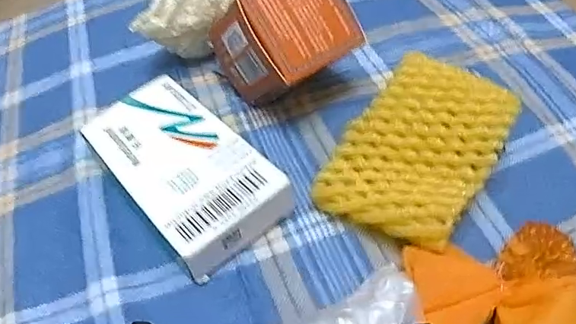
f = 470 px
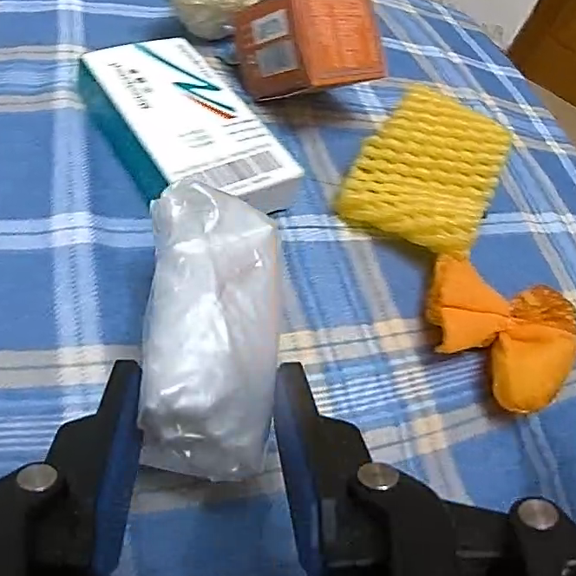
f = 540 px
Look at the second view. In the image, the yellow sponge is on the right.
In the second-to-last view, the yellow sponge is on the right.
